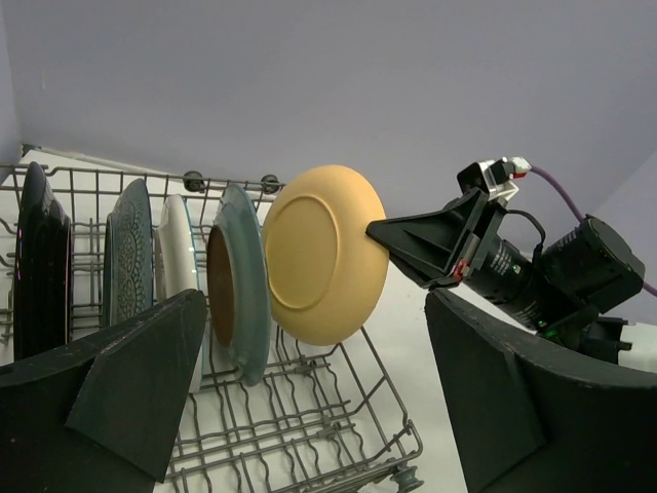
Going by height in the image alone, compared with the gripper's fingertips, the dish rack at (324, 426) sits lower.
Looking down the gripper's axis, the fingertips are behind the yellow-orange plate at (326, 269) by 5.7 inches.
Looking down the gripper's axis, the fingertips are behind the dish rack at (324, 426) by 2.2 inches.
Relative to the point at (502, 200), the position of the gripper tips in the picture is lower.
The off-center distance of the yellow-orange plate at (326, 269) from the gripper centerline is 0.1 inches right.
